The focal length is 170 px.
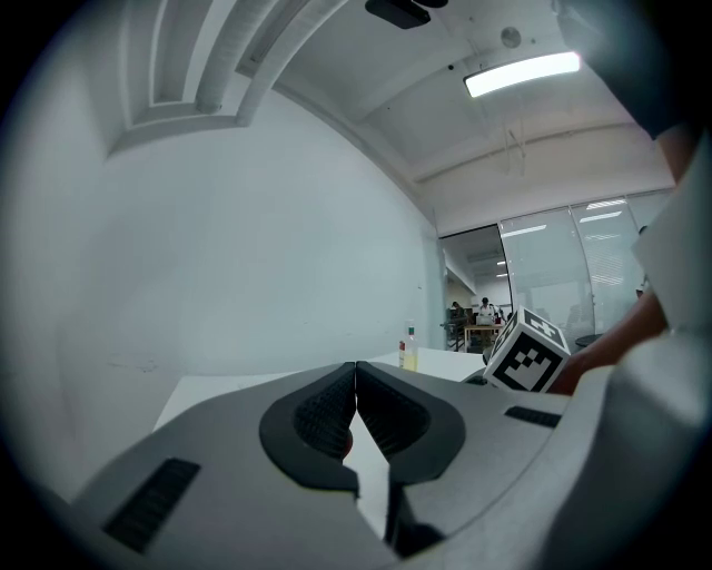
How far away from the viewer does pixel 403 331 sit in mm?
1293

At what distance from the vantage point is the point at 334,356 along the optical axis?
809 millimetres

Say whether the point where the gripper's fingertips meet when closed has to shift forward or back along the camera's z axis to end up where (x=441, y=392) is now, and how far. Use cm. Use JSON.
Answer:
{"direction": "back", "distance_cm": 4.6}

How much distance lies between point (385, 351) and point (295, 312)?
2.307 feet

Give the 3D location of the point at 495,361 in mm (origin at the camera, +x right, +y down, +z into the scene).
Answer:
(128, 71, 120)

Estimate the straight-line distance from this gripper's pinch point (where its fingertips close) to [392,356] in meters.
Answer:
0.799

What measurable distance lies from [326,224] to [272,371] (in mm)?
754

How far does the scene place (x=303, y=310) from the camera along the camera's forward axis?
729 mm

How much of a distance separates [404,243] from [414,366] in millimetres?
1192

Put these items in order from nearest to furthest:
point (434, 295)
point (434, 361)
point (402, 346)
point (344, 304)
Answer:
point (402, 346) → point (434, 361) → point (344, 304) → point (434, 295)

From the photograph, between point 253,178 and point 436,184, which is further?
point 436,184

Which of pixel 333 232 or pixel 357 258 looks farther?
pixel 357 258

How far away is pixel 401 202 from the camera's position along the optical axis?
1581 millimetres

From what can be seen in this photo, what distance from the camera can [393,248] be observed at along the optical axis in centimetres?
132.6

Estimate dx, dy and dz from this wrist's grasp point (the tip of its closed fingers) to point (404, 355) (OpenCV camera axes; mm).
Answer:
(159, 194, 431)

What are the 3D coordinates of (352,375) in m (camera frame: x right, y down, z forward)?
(-0.002, 0.058, 0.097)

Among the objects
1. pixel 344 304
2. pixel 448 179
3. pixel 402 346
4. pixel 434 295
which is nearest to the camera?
pixel 402 346

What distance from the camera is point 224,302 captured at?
20.01 inches

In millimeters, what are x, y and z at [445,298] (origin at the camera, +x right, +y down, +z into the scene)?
(1220, 206, 2122)

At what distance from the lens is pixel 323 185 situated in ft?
2.906

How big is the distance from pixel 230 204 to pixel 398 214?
1.353 metres

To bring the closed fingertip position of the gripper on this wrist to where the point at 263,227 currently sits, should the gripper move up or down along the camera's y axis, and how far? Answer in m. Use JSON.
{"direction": "up", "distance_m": 0.290}

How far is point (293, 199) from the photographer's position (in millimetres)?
744

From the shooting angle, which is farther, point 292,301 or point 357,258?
point 357,258

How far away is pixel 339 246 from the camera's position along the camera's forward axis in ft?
3.041

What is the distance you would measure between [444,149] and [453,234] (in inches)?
52.83

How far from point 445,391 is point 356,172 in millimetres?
1390
